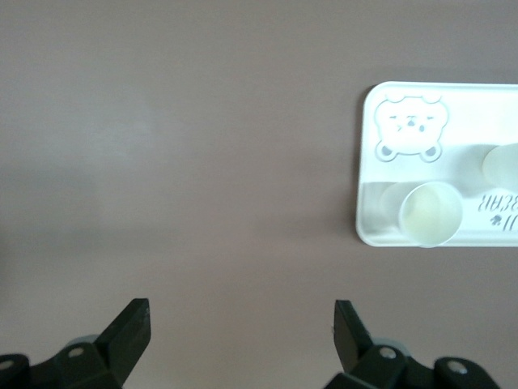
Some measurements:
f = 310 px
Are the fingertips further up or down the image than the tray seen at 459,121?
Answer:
Down
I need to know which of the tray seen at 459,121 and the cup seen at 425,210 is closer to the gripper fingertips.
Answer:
The cup
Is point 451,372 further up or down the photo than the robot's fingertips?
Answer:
Down
